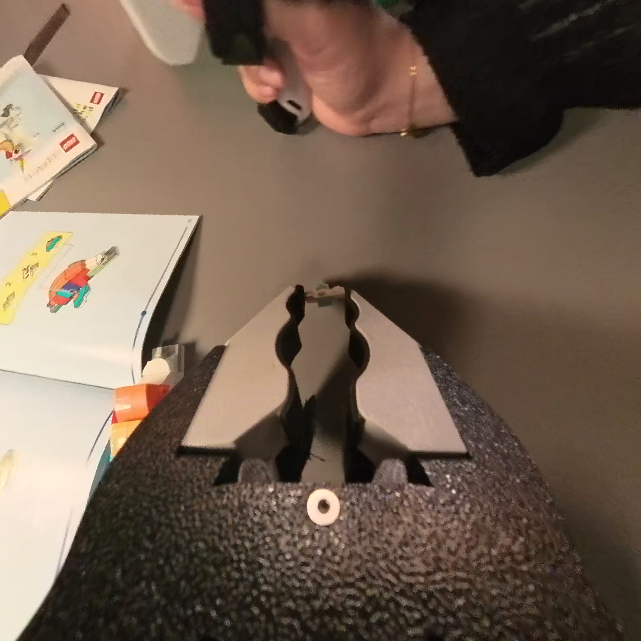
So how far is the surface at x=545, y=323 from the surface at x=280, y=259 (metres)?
0.150 m
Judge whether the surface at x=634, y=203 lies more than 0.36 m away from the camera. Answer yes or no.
No
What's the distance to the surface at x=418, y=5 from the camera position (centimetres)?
13.6 cm
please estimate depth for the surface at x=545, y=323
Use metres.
0.137 m
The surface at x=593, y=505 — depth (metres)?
0.112 m
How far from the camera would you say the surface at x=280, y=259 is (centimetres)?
17.1 cm
